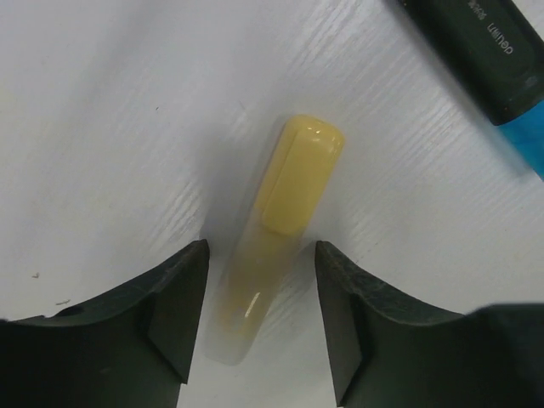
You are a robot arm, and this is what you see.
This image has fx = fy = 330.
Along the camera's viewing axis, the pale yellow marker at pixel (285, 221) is 12.8 centimetres out.
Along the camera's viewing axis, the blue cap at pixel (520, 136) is 12.1 centimetres out.
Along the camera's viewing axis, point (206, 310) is 15.9 centimetres out.
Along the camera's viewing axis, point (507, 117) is 11.8 centimetres out.
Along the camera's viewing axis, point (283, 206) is 12.7 centimetres out.
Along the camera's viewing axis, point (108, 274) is 15.5 centimetres out.
